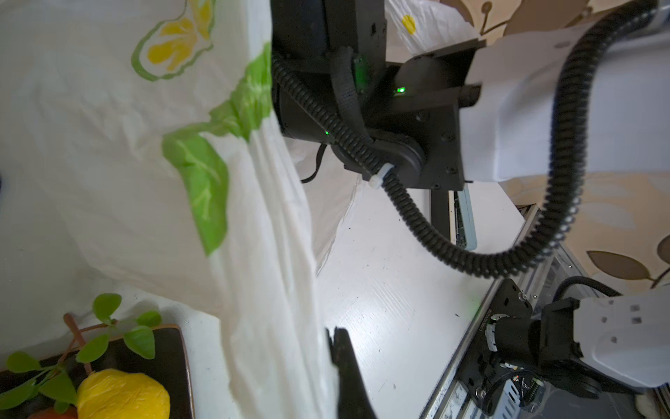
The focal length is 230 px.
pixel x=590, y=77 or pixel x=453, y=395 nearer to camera pixel x=590, y=77
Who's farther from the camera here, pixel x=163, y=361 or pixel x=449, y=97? pixel x=163, y=361
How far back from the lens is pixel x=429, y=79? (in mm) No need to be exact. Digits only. 129
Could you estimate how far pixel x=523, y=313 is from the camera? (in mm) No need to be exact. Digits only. 401
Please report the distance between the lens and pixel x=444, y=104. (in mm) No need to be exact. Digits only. 112
